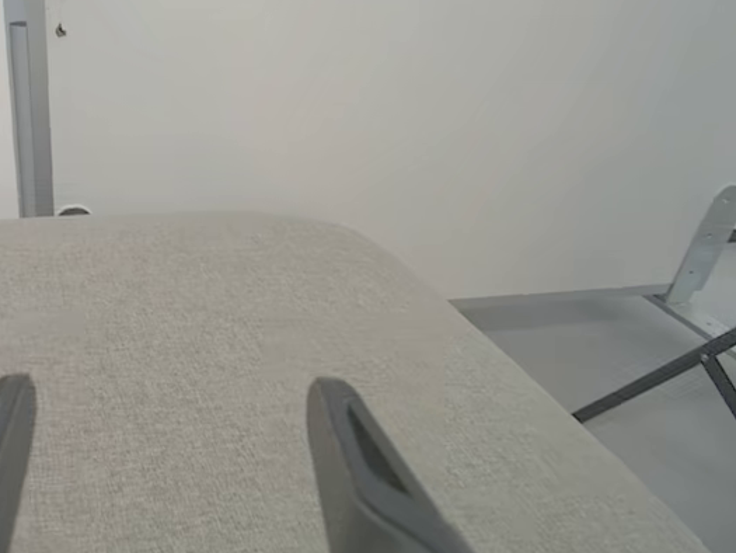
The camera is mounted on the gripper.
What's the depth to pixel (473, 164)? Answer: 95.9 cm
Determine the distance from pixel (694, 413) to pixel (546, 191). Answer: 40.2 cm
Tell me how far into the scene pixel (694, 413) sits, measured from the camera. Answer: 116.4 cm
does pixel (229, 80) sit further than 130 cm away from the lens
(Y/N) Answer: N
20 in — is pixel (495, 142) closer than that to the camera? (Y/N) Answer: N
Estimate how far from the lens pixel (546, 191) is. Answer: 104.6 cm
